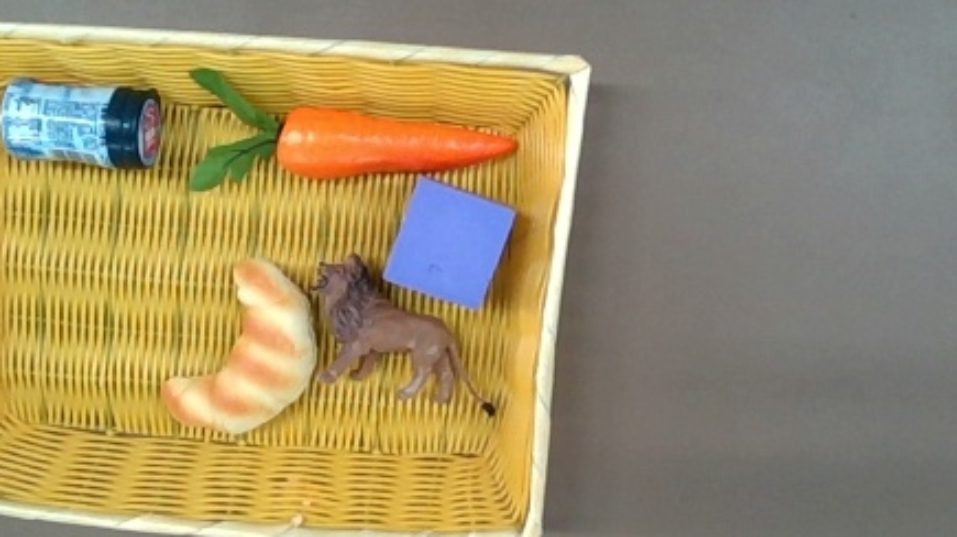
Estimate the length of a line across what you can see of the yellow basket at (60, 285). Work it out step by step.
True size ≈ 29.0 cm
Edge pixels: (211, 535), (239, 36)
Size in pixels = √((239 − 211)² + (535 − 36)²) = 500 px
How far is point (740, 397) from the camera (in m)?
0.566
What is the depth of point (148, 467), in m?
0.541
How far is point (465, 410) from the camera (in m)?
0.559
